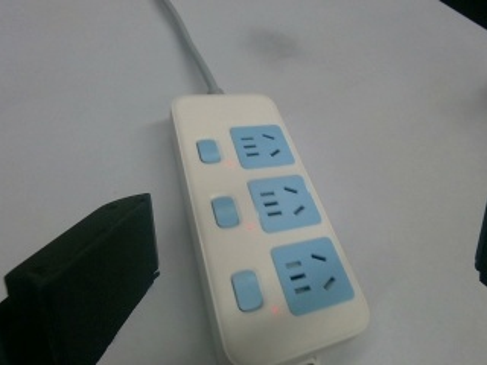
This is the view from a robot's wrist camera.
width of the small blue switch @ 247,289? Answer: 1.2 cm
